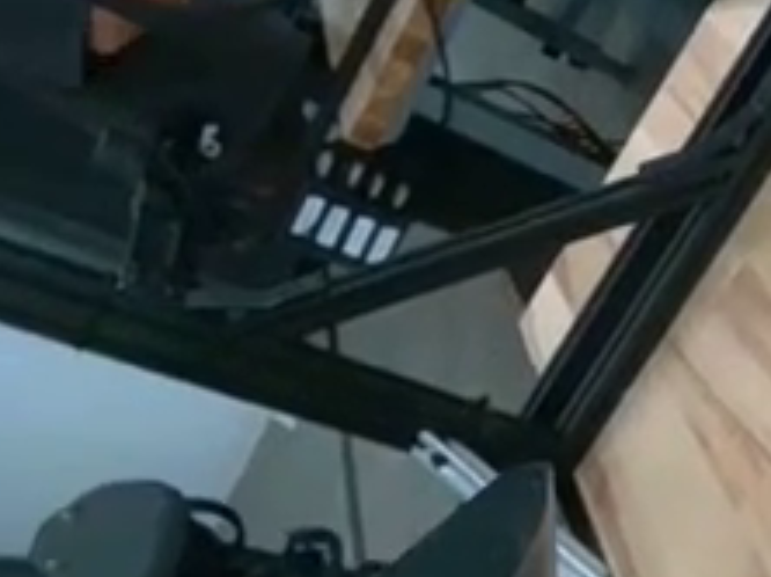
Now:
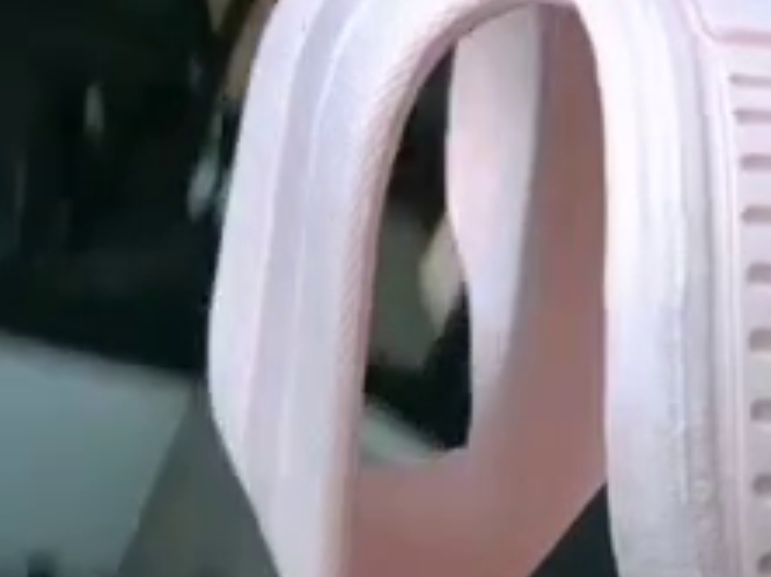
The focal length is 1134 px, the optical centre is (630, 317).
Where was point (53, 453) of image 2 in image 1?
[136, 464]
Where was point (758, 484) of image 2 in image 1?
moved
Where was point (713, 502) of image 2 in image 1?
moved
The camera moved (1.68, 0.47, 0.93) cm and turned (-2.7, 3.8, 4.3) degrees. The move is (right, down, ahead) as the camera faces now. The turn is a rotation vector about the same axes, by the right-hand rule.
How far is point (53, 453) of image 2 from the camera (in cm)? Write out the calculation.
Match in image 1: (136, 464)
Lens distortion: small
With the camera's turn undone = (136, 464) rotated by (2.7, -3.8, -4.3) degrees = (58, 454)
Shift in x = 58 - 53 = 5 px, too small to triangulate
Estimated depth ≈ 436.4 cm
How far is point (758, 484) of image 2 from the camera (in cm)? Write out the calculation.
Match in image 1: it moved, so can't triangulate
Estimated depth ≈ 7.0 cm
